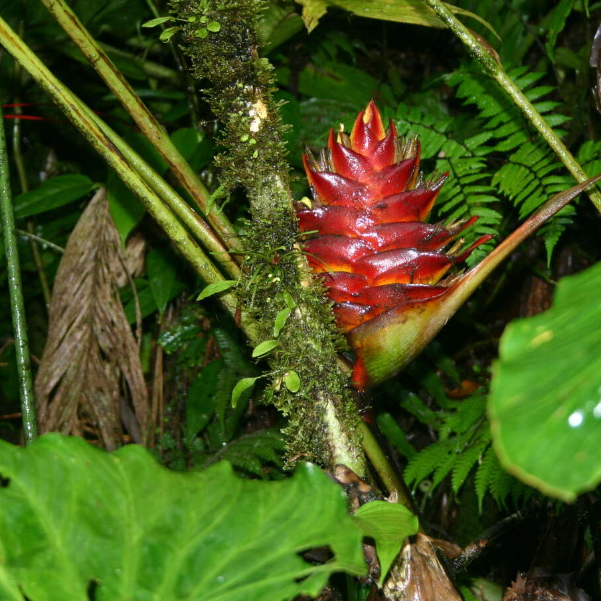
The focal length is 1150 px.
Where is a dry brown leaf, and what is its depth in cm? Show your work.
Location: (92, 340)
Edge pixels: (92, 197), (107, 448)
Apparent size = sqrt((107 - 92)**2 + (448 - 197)**2) = 251 px
True size ~ 29.0 cm
Distance = focal length * true size / apparent size = 1150 * 29.0 / 251 = 132.9 cm
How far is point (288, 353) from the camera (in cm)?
90.8
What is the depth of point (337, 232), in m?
0.928
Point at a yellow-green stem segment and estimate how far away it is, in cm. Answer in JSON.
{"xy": [8, 216], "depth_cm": 106.5}
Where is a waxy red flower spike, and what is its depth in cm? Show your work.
Location: (391, 245)
Edge pixels: (364, 111), (412, 355)
Apparent size = sqrt((412 - 364)**2 + (355 - 111)**2) = 249 px
True size ~ 20.0 cm
Distance = focal length * true size / apparent size = 1150 * 20.0 / 249 = 92.4 cm
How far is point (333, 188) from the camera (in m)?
0.930
